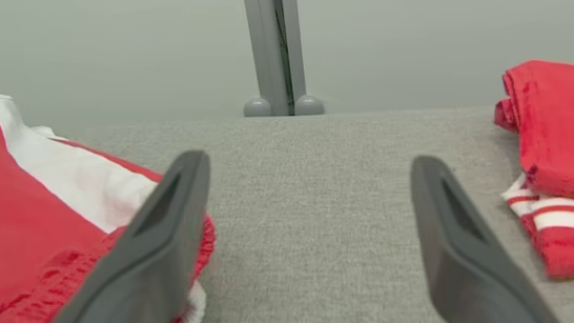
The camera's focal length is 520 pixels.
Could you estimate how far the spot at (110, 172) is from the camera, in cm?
30.1 centimetres
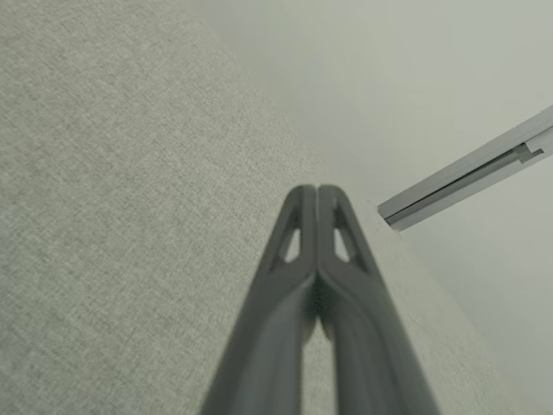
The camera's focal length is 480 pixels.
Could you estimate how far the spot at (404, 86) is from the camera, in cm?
66.7 centimetres
